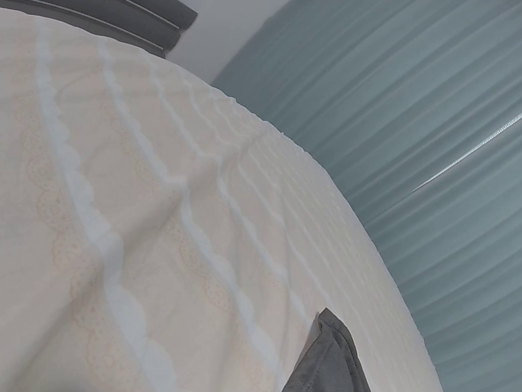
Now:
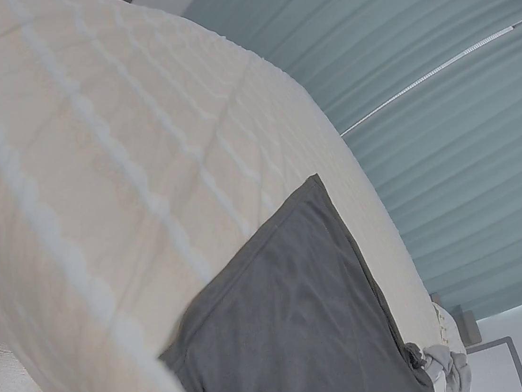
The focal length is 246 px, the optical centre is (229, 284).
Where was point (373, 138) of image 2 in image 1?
[401, 228]
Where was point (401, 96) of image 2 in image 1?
[433, 182]
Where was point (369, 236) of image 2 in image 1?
[405, 387]
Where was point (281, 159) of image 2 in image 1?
[284, 309]
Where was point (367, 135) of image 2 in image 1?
[395, 224]
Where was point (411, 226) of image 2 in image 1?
[438, 327]
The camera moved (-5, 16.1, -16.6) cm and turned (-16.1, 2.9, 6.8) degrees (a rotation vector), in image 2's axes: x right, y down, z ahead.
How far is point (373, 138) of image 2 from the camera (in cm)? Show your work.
Match in image 1: (401, 228)
Lens distortion: too large to triangulate
Depth ~ 126.9 cm
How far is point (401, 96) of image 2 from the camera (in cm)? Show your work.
Match in image 1: (433, 182)
Lens distortion: too large to triangulate
Depth ~ 104.1 cm
